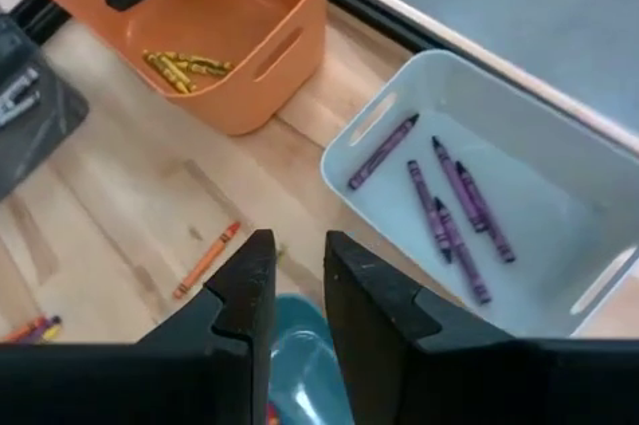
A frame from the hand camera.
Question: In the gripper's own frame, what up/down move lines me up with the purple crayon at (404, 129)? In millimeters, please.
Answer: 39 mm down

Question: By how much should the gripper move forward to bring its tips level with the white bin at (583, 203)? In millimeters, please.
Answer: Roughly 211 mm

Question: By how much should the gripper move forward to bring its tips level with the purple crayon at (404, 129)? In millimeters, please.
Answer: Roughly 288 mm

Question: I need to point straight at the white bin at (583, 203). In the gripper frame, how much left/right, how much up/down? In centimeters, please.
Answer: 23.4 cm to the right, then 7.8 cm down

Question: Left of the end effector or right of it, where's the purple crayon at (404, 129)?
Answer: Right

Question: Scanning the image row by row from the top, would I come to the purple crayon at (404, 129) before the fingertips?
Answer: Yes

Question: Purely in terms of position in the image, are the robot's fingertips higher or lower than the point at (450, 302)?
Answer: Higher

